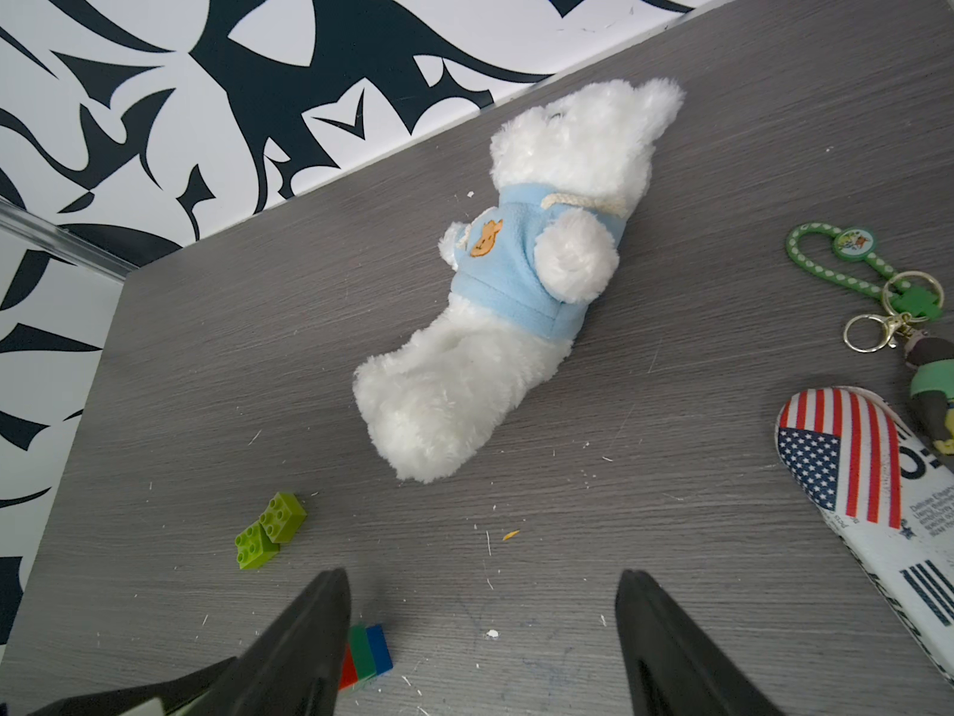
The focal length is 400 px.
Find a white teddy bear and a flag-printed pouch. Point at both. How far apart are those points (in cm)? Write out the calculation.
White teddy bear: at (425, 428), depth: about 21.5 cm
Flag-printed pouch: at (926, 508), depth: about 19.8 cm
Difference across the image: about 25.3 cm
Depth difference = 21.5 - 19.8 = 1.7 cm
Distance = sqrt(difference across the image^2 + depth difference^2) = sqrt(25.3^2 + 1.7^2) = 25.4 cm
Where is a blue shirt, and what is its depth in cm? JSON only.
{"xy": [496, 281], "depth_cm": 27.8}
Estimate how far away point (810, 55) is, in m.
0.337
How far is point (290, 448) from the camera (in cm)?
44.5
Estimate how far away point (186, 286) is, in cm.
68.5
